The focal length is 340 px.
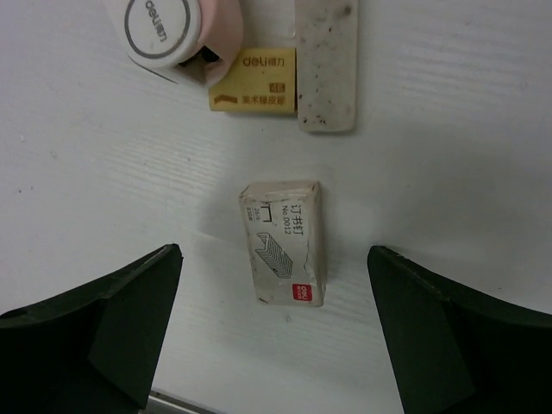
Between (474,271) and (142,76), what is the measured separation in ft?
0.52

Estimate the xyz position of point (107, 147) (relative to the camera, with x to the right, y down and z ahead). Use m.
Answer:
(-0.076, -0.026, 0.154)

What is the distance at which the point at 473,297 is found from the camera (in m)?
0.09

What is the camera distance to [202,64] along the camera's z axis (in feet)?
0.36

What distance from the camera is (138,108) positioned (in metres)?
0.14

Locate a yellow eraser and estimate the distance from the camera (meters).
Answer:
[254, 90], 0.120 meters

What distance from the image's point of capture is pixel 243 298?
172mm

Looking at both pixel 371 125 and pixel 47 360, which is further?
pixel 371 125

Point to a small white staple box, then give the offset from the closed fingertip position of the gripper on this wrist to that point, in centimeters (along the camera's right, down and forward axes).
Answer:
[285,243], offset (0.5, -0.5, -1.1)

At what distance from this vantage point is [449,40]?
0.366 ft

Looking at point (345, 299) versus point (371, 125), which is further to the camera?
point (345, 299)

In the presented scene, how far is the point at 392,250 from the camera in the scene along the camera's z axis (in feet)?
0.47

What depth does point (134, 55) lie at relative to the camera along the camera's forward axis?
0.10 meters

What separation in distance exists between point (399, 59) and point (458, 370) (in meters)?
0.10

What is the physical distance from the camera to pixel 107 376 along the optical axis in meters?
0.09

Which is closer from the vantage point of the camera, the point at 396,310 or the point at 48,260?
the point at 396,310

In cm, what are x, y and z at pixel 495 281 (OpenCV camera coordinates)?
(9.3, 3.2, 14.1)

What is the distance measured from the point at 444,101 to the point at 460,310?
0.249 feet

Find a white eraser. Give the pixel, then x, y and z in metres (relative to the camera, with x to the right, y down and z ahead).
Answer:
[327, 65], at (0.018, -0.047, 0.113)

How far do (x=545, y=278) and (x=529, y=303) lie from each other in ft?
0.04
